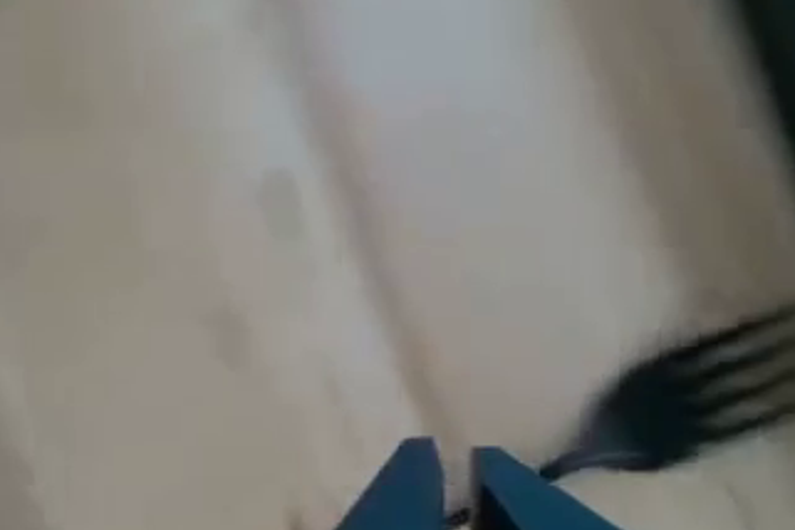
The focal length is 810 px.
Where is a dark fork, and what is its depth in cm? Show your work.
Position in the image: (716, 382)
Edge pixels: (683, 344), (720, 441)
Apparent size = sqrt((720 - 683)^2 + (441 - 344)^2) = 104 px
True size: about 2.2 cm
Distance = focal length * true size / apparent size = 810 * 2.2 / 104 = 17.1 cm
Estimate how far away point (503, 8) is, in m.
0.18
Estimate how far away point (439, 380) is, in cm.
17.7
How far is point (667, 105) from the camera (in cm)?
17.5
